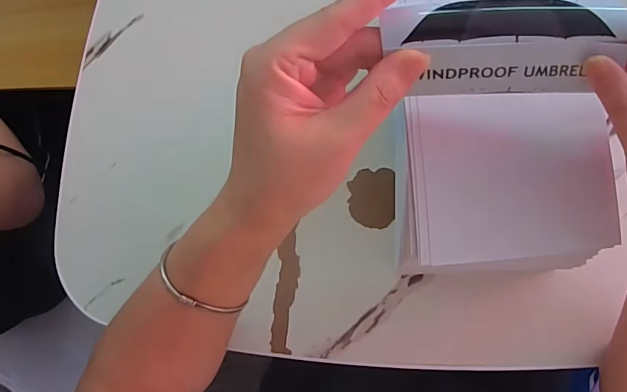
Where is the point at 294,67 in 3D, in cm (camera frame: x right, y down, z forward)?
(-0.8, -5.3, 18.4)

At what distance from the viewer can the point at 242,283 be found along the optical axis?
0.242 meters

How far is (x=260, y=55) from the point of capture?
0.612ft

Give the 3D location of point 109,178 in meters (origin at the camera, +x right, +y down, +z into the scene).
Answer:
(-0.159, -0.013, 0.332)

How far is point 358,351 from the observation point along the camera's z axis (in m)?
0.307

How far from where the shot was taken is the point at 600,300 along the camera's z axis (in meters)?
0.286

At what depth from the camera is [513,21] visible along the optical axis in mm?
177

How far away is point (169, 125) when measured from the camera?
0.331 metres

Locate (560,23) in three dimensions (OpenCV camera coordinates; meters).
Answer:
(0.110, -0.076, 0.172)

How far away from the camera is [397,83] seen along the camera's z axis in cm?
18.7

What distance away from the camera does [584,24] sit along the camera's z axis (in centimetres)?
17.0

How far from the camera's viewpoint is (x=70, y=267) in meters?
0.332
